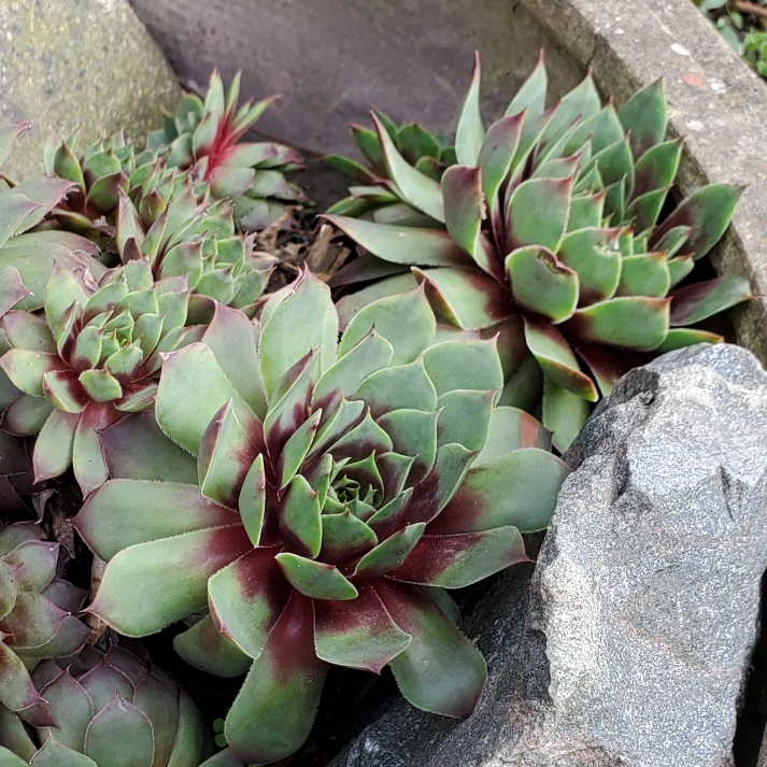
Q: How far is the green succulent leaf at (x=280, y=691) located from the sempervivum rosette at (x=321, y=505)? Report lengths in millimetres.
A: 48 mm
Q: Can you tell how far pixel (x=470, y=290) is from the camera? Report lengths in millimetres.
A: 372 mm
Q: Report the point-to-point distance between pixel (x=148, y=620) and pixel (x=230, y=350). Report lengths in millimetres.
A: 75 mm
Q: Camera distance of the green succulent leaf at (x=280, y=691)? Report lengths in millimetres.
A: 289 mm
Q: Estimate the distance from the camera to the sempervivum rosette at (x=321, y=505). Report lengths in millimetres.
A: 279 mm
Q: What's the depth to pixel (x=148, y=620)? Report lengths in millimetres.
A: 285 mm
Q: Depth of pixel (x=391, y=385) from the viewer? Report lengths in millimetres.
A: 298 mm
